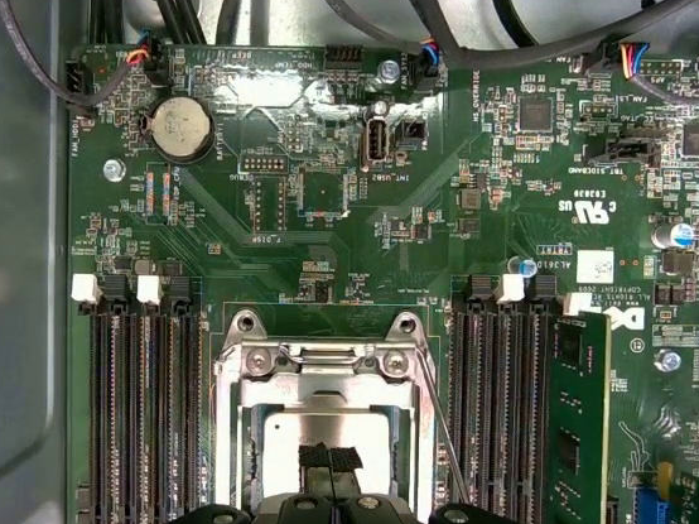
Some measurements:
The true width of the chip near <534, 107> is 12 millimetres.
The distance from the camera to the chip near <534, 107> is 173 millimetres.
